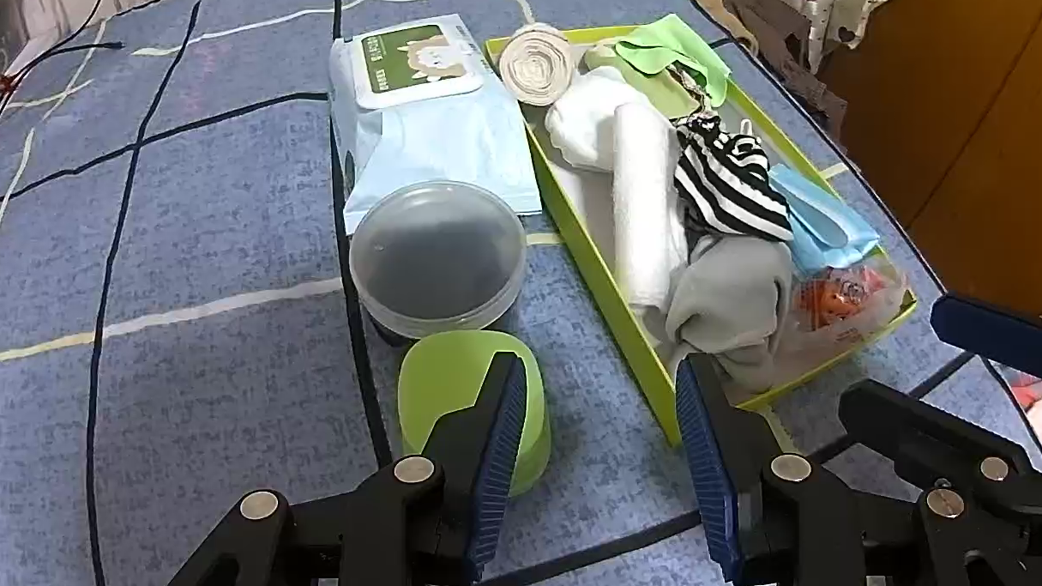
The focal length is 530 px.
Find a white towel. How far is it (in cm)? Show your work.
Position in the image: (649, 233)
Edge pixels: (614, 204), (678, 203)
Apparent size = sqrt((678 - 614)^2 + (204 - 203)^2) = 64 px
True size: about 3.1 cm
Distance from the camera = focal length * true size / apparent size = 530 * 3.1 / 64 = 25.7 cm
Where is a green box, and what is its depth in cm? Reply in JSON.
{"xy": [644, 365], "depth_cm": 21.8}
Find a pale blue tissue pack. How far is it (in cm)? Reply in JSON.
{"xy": [830, 233], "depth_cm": 25.8}
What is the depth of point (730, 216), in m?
0.233
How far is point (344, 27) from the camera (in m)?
0.395
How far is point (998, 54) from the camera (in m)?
0.701
